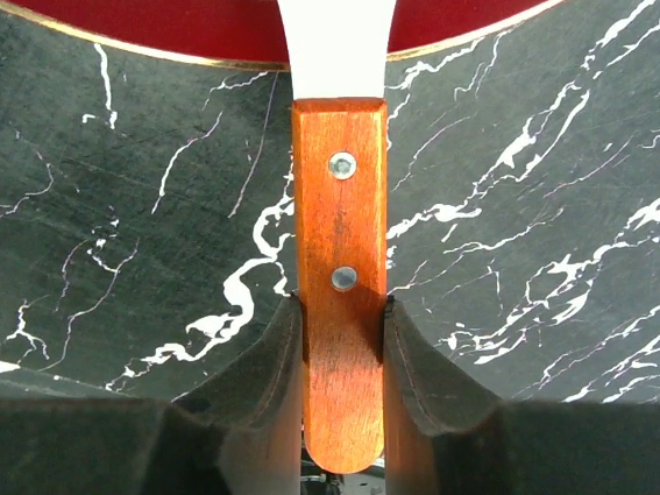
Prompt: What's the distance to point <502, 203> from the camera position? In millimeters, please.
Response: It's about 219 mm away.

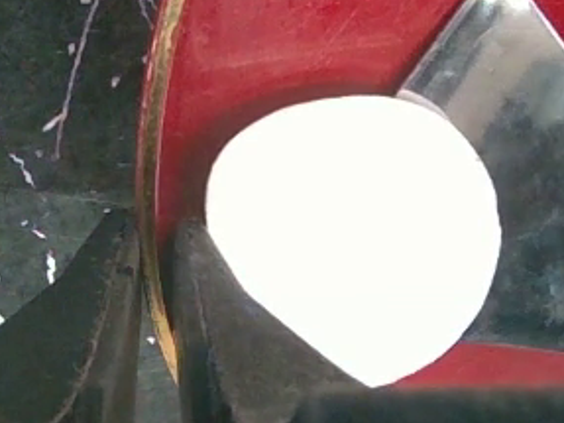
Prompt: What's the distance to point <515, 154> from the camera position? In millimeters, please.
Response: It's about 165 mm away.

